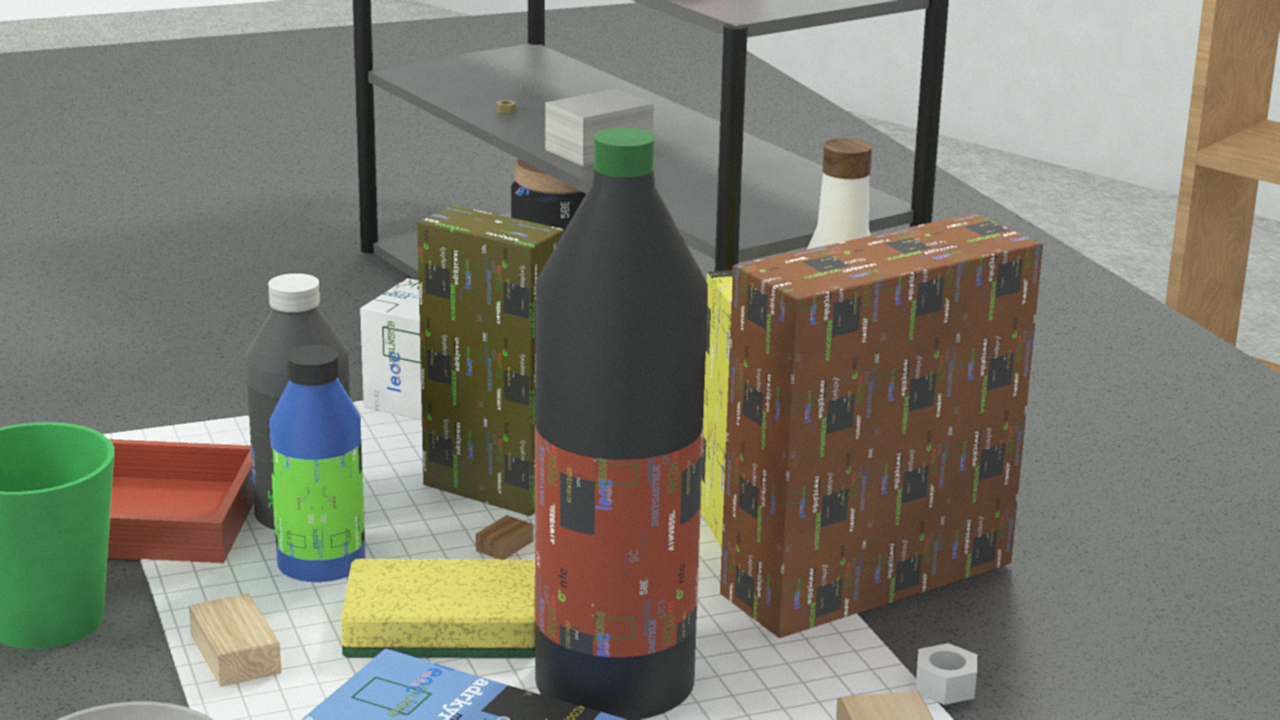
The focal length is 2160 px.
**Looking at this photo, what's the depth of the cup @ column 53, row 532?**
118cm

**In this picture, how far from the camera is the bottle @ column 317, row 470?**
125cm

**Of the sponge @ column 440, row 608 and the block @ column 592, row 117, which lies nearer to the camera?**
the sponge

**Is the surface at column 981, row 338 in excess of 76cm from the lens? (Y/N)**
Y

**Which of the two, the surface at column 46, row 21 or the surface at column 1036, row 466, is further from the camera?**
the surface at column 46, row 21

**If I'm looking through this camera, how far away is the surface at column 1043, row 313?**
171cm

